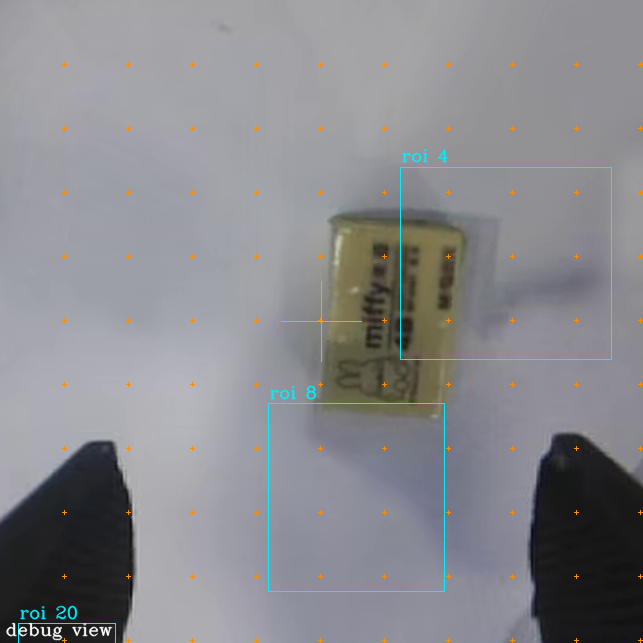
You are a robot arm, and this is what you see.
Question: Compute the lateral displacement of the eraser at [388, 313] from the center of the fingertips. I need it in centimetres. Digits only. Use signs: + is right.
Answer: 1.1

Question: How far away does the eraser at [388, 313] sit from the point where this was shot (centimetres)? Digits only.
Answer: 14.7

